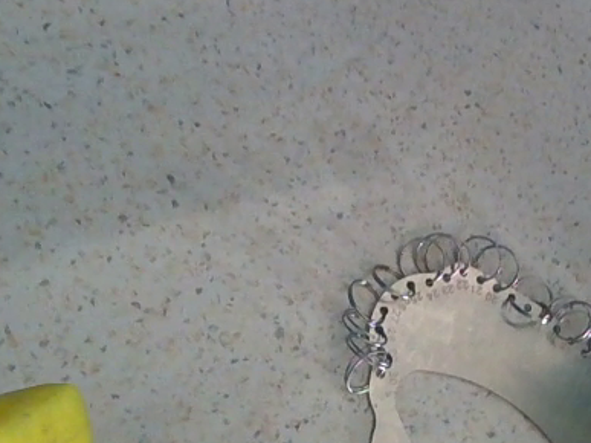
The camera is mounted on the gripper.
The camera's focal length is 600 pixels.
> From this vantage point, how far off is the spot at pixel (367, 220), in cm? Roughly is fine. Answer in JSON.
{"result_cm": 29}
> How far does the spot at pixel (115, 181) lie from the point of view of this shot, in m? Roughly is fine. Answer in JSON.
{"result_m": 0.27}
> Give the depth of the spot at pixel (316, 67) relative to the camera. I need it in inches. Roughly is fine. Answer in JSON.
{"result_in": 12}
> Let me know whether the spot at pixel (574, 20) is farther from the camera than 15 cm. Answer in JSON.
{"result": true}
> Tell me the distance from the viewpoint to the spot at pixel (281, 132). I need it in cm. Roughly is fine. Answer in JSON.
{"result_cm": 29}
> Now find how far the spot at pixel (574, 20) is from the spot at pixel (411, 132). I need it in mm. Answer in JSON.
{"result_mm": 156}
